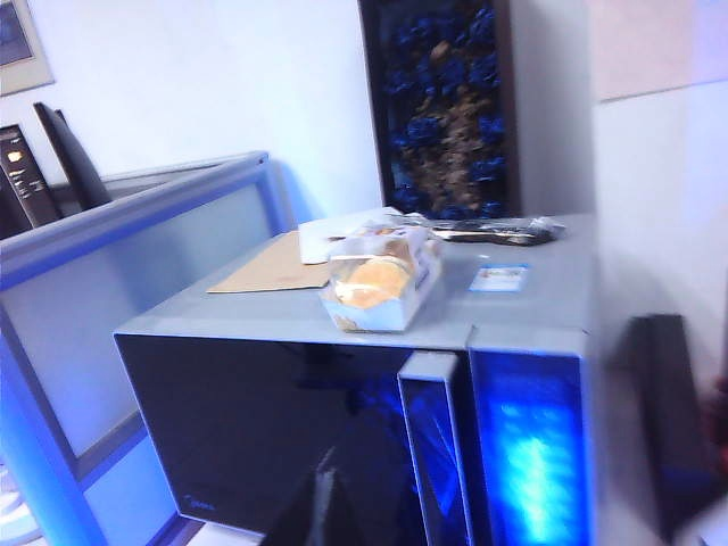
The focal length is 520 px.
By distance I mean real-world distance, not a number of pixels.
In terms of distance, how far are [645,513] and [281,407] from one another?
0.381 meters

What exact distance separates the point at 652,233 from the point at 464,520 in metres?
0.480

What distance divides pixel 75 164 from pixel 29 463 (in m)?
0.406

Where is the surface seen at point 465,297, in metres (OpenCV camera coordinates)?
(0.083, 0.023, 0.450)

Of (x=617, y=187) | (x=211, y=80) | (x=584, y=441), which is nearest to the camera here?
(x=584, y=441)

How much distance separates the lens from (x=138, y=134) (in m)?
1.174

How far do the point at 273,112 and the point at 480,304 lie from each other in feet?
2.444

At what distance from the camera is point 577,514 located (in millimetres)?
389

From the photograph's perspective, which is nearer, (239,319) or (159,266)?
(239,319)

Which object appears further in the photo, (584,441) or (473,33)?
(473,33)

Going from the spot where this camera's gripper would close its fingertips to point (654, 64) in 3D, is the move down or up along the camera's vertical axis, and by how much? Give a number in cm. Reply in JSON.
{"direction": "up", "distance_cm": 28.4}

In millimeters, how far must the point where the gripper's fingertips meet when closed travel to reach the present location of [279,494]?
472

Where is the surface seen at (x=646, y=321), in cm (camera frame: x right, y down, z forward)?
(37.9, 6.9, 71.3)

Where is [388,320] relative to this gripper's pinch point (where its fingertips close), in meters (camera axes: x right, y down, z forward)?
(0.023, 0.001, 0.304)

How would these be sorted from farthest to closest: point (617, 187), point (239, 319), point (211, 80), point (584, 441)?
1. point (211, 80)
2. point (617, 187)
3. point (239, 319)
4. point (584, 441)

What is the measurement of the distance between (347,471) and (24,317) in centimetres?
41.6

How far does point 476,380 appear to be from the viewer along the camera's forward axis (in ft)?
1.242

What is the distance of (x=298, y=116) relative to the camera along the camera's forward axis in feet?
3.319

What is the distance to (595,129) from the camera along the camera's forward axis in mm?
666

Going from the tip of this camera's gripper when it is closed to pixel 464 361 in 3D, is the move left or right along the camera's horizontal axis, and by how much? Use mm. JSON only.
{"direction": "right", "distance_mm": 78}

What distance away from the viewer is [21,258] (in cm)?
58.6

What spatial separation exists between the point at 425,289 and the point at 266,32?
0.736 meters

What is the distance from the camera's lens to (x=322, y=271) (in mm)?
573

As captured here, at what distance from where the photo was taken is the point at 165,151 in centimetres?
116.3

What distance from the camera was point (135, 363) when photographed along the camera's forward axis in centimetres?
53.2

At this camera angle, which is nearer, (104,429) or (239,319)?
(239,319)

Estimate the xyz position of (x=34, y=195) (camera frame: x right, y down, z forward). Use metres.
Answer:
(-0.773, -0.175, 1.196)
